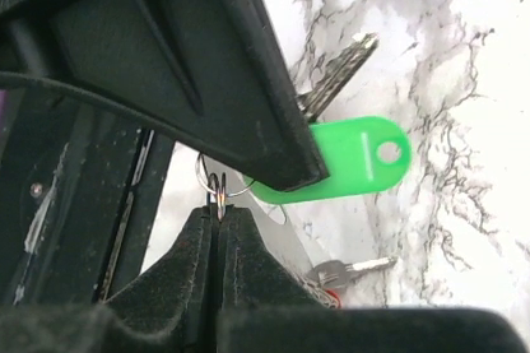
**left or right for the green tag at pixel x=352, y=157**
Right

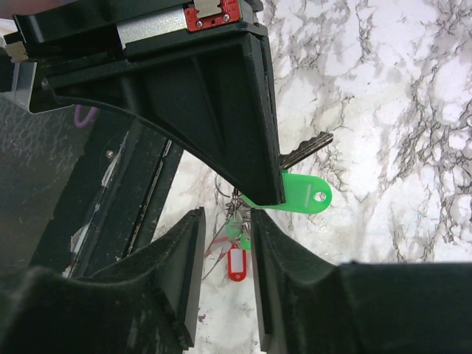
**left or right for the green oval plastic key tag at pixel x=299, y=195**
Right

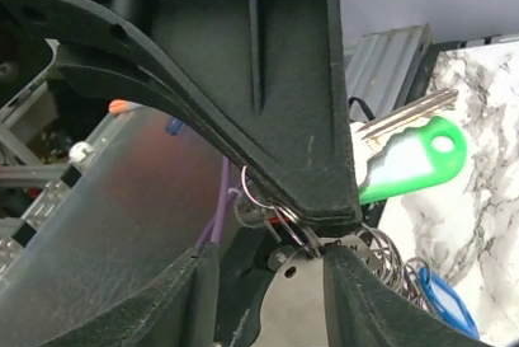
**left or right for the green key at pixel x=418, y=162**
Right

